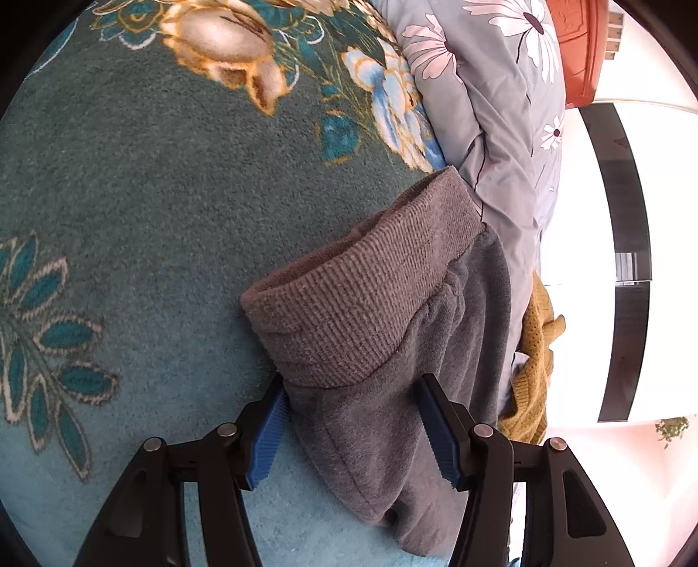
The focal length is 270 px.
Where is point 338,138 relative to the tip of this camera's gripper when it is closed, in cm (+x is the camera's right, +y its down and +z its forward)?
(-0.9, -14.2, 2.0)

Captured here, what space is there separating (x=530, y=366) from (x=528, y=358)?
0.014 metres

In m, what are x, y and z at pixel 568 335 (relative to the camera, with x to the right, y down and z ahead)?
(1.338, 0.202, 1.252)

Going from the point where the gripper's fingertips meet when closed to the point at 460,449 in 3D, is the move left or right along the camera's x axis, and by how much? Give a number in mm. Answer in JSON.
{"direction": "right", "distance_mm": 34}

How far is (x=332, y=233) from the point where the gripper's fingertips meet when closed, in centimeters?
7.5

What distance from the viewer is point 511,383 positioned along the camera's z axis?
32.8 centimetres

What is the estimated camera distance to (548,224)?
104.1 centimetres

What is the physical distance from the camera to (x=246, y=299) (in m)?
0.090

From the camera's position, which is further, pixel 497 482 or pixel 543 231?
pixel 543 231

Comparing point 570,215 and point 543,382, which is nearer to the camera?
point 543,382

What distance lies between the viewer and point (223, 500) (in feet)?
0.151

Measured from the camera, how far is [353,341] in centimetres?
9.2

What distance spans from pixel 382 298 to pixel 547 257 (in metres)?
1.603

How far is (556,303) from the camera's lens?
1272 millimetres

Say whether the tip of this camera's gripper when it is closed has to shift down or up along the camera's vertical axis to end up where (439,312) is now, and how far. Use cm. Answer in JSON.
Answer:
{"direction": "up", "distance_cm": 3.0}

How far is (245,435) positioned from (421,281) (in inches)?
3.50

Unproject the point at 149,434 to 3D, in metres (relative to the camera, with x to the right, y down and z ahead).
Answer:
(-0.072, 0.046, 0.065)

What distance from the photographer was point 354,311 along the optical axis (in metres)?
0.089

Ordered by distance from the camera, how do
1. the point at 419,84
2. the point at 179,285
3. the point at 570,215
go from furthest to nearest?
the point at 570,215 → the point at 419,84 → the point at 179,285

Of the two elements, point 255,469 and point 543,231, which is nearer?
point 255,469

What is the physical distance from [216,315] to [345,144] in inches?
5.34

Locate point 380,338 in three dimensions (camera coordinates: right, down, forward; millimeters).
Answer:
(10, 13, 96)

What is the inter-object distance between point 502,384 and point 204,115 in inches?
16.43

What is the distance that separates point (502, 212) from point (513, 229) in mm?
24

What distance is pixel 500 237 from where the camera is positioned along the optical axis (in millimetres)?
275

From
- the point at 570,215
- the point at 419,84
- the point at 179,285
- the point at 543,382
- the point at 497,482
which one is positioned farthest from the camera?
the point at 570,215

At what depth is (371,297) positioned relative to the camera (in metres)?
0.090
